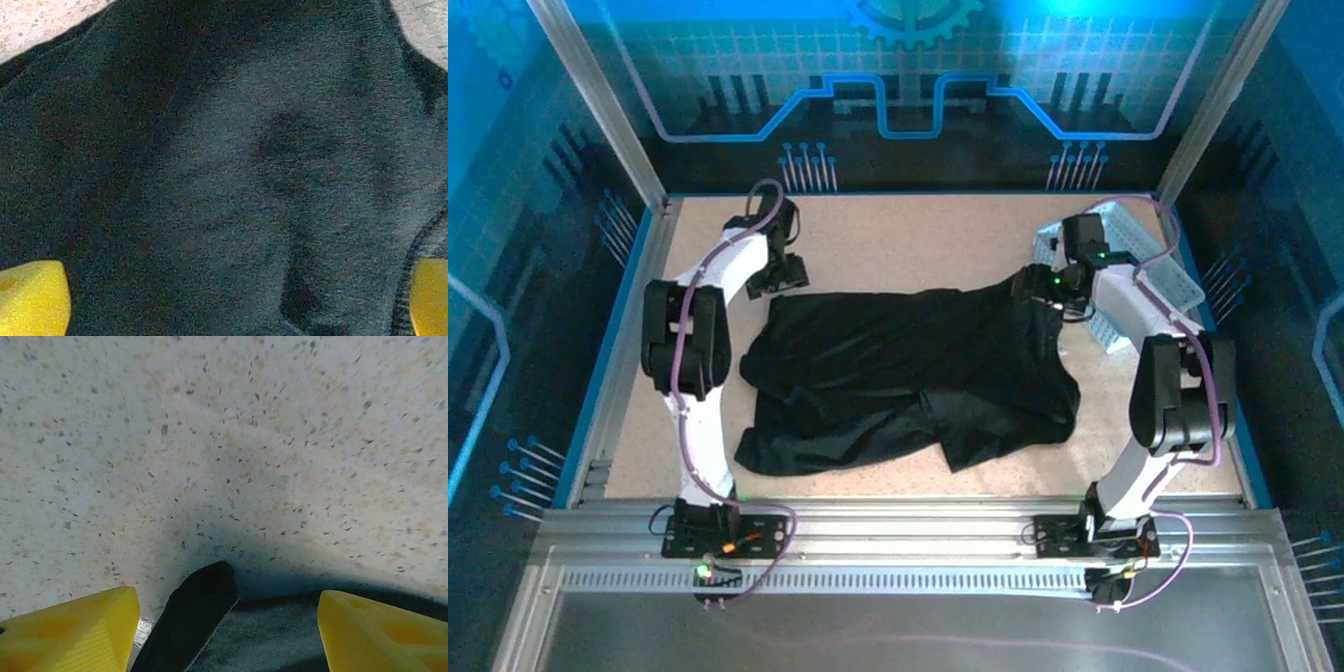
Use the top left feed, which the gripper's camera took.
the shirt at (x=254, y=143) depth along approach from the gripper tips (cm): 6
